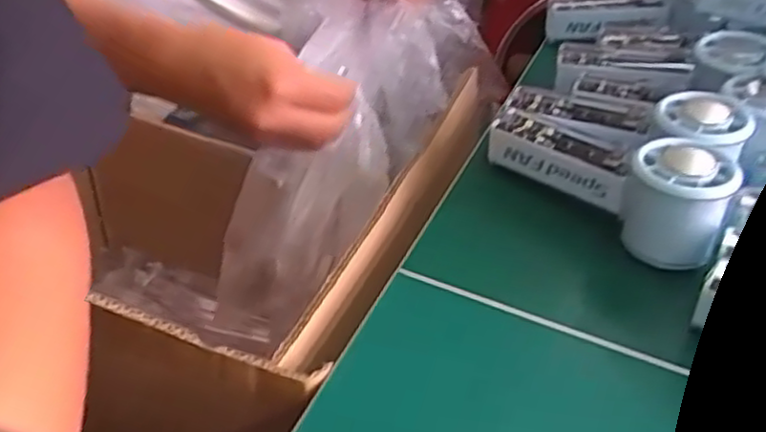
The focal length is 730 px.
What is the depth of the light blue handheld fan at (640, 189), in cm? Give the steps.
Edge pixels: (492, 125), (722, 225)
True size ≈ 15.9 cm
Size in pixels = sqrt((722 - 492)^2 + (225 - 125)^2) = 251 px
Depth = focal length * true size / size in pixels = 730 * 15.9 / 251 = 46.2 cm
